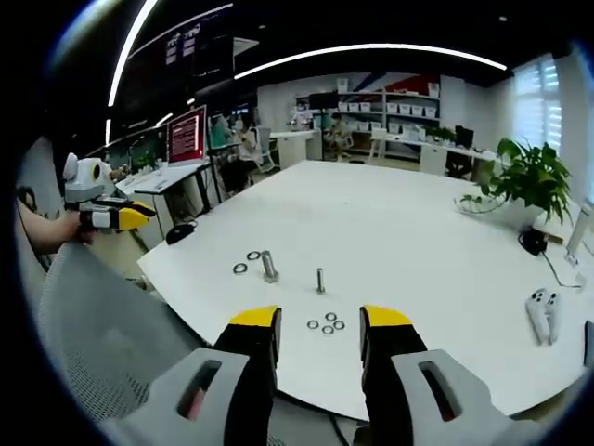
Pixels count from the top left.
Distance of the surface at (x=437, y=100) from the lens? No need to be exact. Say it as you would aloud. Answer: Three hundred fifty-one centimetres.
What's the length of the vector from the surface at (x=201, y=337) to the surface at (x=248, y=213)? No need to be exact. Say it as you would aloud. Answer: Forty-seven centimetres.
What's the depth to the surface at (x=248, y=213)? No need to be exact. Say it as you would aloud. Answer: Sixty-seven centimetres.
